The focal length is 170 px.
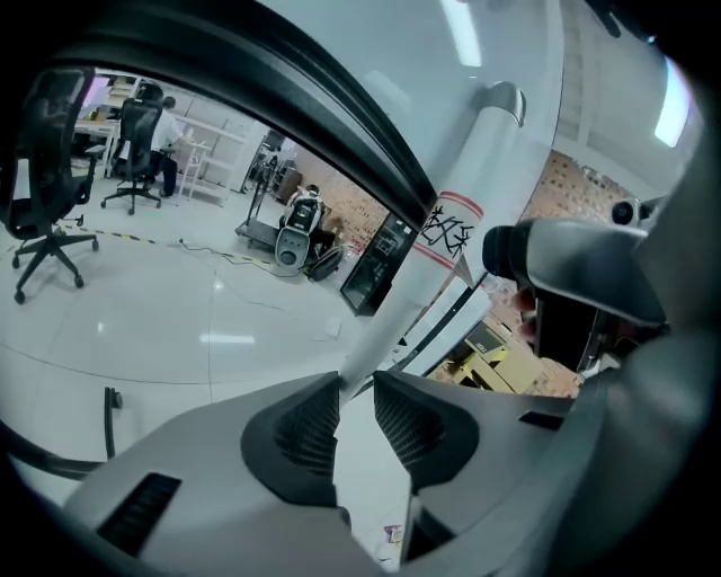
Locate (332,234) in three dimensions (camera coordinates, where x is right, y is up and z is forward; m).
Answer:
(-0.248, 0.533, 1.952)

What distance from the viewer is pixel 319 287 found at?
1681 millimetres

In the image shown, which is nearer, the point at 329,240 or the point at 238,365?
the point at 238,365

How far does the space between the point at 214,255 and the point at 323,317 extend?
3.440ft

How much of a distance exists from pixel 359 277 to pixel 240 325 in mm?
1108

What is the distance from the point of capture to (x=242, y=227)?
140.7cm

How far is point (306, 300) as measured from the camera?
1395mm

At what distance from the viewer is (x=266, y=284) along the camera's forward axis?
4.160 ft

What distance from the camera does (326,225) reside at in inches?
89.25

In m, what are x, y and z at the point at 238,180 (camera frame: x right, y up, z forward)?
(-2.040, 1.757, 2.408)

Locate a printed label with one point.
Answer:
(451, 234)

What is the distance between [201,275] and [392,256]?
148.6cm

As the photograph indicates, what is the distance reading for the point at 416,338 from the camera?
1193 millimetres

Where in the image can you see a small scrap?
[392, 532]

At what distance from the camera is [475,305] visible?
94.8cm

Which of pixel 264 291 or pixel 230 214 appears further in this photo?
pixel 230 214

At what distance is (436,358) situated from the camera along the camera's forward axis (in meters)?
1.060

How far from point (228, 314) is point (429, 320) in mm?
1316

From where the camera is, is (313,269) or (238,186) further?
(238,186)
